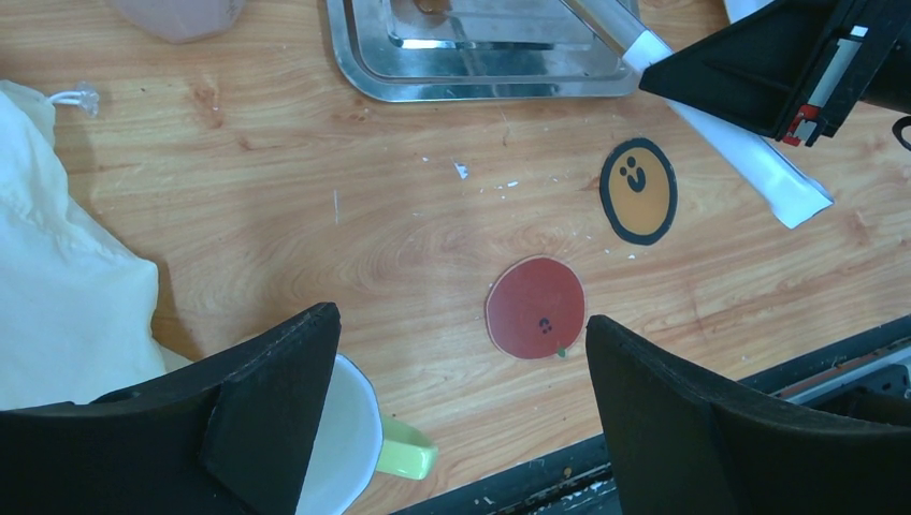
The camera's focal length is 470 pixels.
Operator: If the orange coaster at 638,191 were pushed to the right in the image, would it end up nearer the photo's centre?
Robot: no
Operator: If I push the orange coaster at 638,191 from its left side, will it move away from the centre or toward the centre of the photo?
Robot: away from the centre
